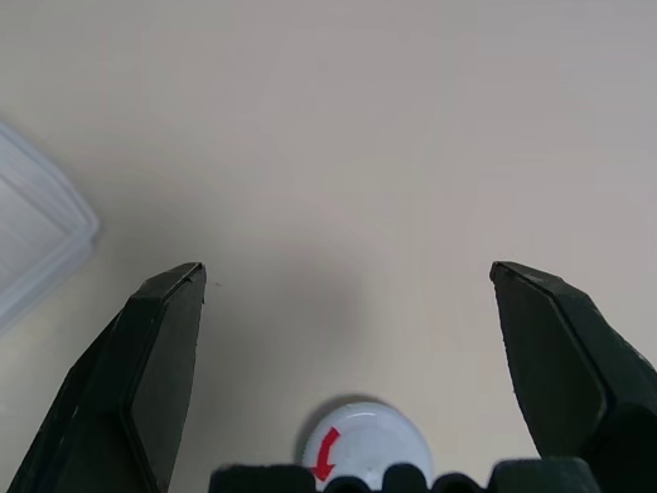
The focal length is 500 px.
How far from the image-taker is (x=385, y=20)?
30.8 cm

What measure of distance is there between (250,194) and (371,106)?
0.285 feet

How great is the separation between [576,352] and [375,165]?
0.174 metres

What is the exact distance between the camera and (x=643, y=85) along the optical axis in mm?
302

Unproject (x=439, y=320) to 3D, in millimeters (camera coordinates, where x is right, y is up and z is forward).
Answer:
(47, -32, 213)

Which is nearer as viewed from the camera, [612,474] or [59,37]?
[612,474]

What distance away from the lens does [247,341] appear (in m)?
0.200

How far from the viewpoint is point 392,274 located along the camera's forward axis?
222 millimetres

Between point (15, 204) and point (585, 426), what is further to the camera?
point (15, 204)

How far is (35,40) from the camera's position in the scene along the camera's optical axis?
10.55 inches

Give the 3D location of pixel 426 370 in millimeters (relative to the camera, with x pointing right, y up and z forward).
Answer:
(40, -50, 203)

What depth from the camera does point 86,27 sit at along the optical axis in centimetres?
27.8

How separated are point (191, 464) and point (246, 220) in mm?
105

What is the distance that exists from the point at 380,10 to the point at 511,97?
0.099 m

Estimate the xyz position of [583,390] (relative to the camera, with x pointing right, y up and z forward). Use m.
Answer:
(0.043, -0.024, 0.084)

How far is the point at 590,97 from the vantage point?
0.292m

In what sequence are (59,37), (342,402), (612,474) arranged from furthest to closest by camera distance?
(59,37) → (342,402) → (612,474)

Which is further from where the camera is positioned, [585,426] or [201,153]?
[201,153]

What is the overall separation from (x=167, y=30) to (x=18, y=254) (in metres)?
0.156

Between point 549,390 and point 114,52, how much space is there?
10.81 inches

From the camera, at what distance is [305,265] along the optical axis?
219 millimetres

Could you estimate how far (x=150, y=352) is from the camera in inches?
3.33

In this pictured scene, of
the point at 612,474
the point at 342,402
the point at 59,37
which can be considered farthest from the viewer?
the point at 59,37
